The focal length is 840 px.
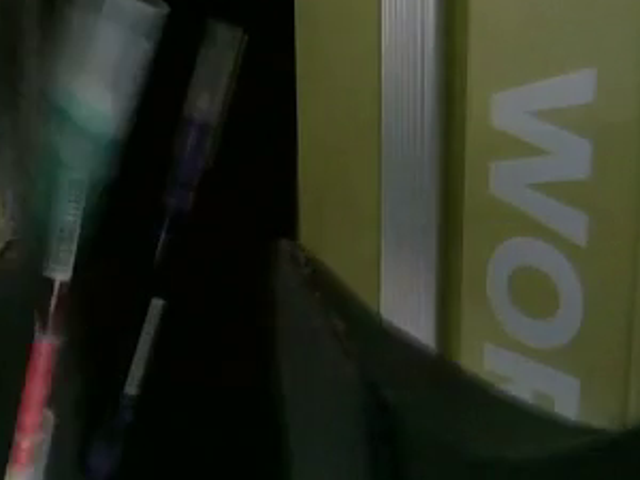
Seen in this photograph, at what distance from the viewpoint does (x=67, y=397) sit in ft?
0.799

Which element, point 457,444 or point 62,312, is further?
point 62,312

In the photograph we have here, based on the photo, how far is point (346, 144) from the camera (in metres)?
0.173

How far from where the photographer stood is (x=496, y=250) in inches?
5.53

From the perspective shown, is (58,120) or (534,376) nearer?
(534,376)

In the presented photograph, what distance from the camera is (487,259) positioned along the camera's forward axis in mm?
142

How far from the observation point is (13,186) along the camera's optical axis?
22.1 centimetres

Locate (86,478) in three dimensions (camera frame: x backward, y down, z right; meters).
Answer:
(-0.255, 0.073, -0.072)

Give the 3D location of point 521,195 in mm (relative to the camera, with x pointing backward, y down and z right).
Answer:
(-134, -7, 30)

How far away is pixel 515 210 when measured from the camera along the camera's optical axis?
0.446 feet

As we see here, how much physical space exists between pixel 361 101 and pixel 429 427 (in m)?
0.101

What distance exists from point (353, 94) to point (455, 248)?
3.9 cm

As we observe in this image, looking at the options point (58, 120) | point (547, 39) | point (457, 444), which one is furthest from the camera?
point (58, 120)

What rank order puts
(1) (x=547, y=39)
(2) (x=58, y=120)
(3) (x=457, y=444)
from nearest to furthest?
1. (3) (x=457, y=444)
2. (1) (x=547, y=39)
3. (2) (x=58, y=120)

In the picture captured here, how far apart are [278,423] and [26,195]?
0.423 ft

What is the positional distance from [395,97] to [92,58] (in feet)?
0.322

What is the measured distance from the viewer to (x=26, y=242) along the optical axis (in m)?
0.224

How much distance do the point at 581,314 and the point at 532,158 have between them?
0.024 meters

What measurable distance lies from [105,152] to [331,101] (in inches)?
3.01

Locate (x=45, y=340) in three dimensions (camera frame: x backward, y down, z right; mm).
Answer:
(-224, 28, -75)

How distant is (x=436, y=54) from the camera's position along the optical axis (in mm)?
141

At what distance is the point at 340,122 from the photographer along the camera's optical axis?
17.3 cm
